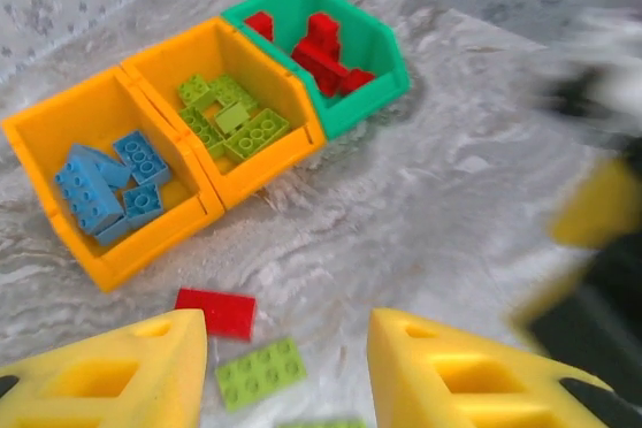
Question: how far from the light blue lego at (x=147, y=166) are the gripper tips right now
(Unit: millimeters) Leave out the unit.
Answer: 374

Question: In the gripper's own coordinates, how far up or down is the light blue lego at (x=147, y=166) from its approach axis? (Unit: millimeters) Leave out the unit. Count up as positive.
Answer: -121

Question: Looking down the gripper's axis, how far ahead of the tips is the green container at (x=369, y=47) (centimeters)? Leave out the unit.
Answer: 43.1

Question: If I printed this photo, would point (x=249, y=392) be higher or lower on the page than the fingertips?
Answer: lower

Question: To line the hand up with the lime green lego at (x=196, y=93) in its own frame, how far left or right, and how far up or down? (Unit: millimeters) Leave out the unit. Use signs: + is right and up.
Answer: [-97, -71]

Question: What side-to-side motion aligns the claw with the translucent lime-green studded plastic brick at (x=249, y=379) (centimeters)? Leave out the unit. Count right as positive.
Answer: -2.6

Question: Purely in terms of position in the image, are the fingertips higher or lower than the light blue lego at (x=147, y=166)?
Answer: lower

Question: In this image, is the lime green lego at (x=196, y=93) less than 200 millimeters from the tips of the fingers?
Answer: no

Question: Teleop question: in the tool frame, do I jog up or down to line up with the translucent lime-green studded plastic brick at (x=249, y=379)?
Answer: down

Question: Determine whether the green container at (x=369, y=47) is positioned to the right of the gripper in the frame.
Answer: yes

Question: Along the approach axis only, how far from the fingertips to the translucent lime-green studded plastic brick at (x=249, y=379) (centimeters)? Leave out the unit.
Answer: 16.7

